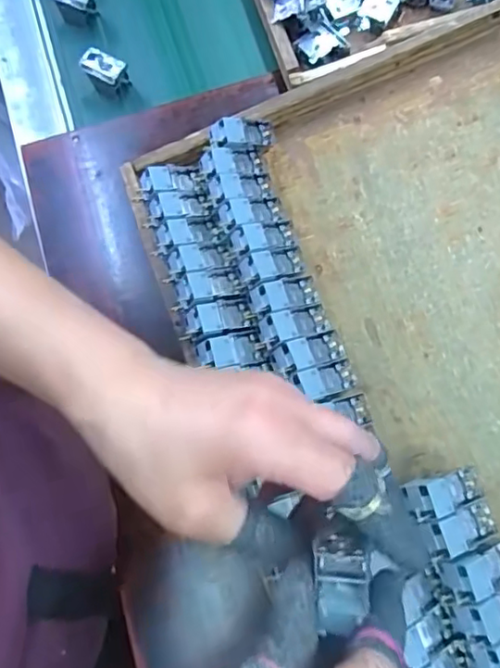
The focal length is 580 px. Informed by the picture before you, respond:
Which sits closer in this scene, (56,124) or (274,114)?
(274,114)

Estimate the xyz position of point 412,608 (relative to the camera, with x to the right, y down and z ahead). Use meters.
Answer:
(0.104, 0.169, 0.380)

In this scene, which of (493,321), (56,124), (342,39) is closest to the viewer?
(493,321)

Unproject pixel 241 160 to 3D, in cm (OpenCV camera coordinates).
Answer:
(-0.6, -14.1, 45.2)

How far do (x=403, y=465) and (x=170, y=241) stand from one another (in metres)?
0.240

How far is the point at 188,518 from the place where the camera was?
0.842 feet

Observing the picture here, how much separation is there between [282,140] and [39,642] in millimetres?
389

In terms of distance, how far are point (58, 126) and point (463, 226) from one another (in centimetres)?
38.3

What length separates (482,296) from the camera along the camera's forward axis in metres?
0.431

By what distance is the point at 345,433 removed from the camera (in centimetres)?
26.7

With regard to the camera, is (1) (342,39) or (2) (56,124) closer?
(1) (342,39)

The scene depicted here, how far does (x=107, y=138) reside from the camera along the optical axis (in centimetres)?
53.3

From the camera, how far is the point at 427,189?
452mm

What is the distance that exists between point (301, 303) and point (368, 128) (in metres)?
0.168

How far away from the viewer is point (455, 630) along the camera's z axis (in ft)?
1.232

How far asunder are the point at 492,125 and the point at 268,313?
9.64 inches

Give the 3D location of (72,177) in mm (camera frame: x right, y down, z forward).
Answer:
(-158, -145, 526)

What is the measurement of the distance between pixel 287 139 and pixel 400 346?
202mm

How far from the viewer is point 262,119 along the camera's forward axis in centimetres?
46.3

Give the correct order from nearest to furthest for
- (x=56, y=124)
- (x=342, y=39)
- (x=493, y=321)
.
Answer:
1. (x=493, y=321)
2. (x=342, y=39)
3. (x=56, y=124)

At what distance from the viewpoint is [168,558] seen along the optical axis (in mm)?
475

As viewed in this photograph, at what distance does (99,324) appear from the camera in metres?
0.303
